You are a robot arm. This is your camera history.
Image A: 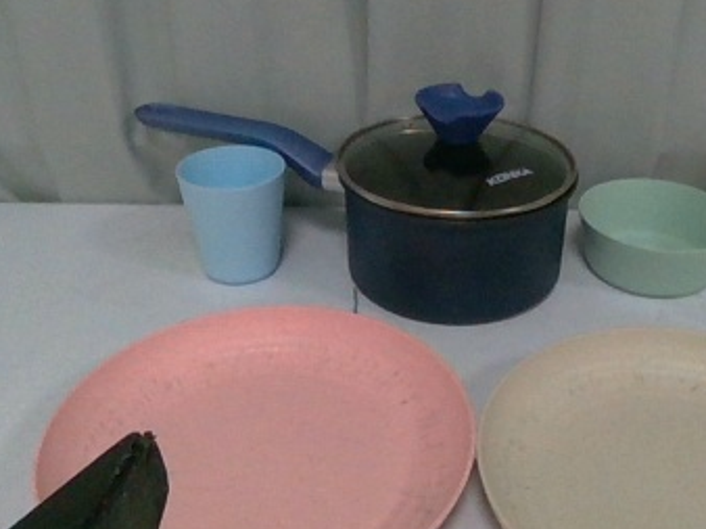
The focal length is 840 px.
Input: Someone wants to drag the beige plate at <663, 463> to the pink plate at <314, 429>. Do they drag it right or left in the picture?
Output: left
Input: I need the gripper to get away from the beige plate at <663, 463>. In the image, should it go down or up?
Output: up
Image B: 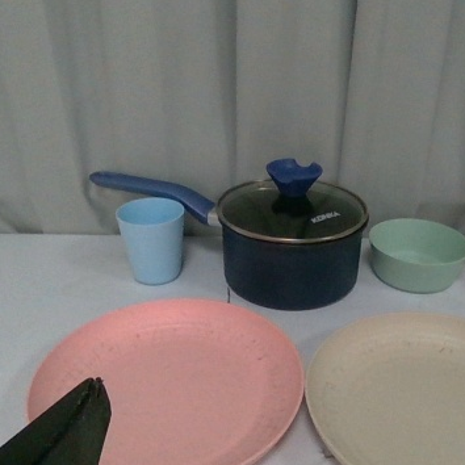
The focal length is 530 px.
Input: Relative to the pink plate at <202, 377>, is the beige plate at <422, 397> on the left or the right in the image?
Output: right
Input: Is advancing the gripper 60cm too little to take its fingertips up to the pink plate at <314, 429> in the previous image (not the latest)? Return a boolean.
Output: false
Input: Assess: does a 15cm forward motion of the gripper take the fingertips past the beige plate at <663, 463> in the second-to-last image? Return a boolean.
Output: false
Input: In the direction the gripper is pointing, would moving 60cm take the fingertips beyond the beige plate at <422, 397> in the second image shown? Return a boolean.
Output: true
